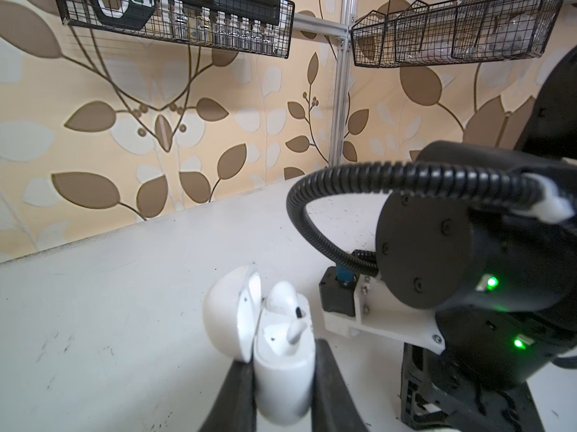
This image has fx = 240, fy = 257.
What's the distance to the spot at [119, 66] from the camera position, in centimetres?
I'd say 46.3 cm.
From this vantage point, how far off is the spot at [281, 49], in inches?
I'd say 19.5 in.
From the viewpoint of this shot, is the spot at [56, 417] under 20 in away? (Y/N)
Y
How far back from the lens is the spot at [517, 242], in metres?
Somewhere near 0.088 m.
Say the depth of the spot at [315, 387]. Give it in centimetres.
Looks like 7.7 cm.
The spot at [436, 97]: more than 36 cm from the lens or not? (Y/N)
Y
